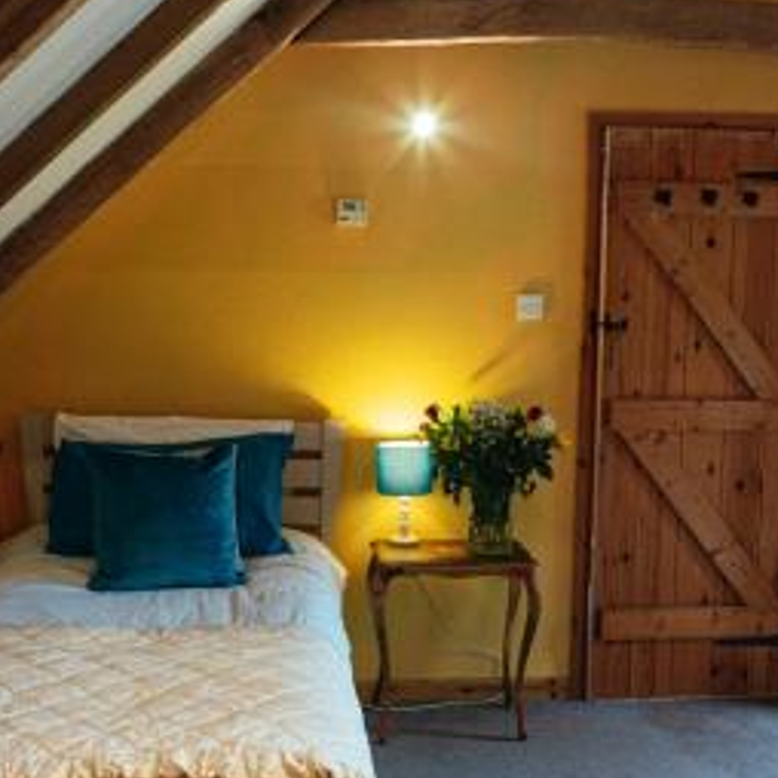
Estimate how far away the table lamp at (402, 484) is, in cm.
325.2
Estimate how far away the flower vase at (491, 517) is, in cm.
327.7
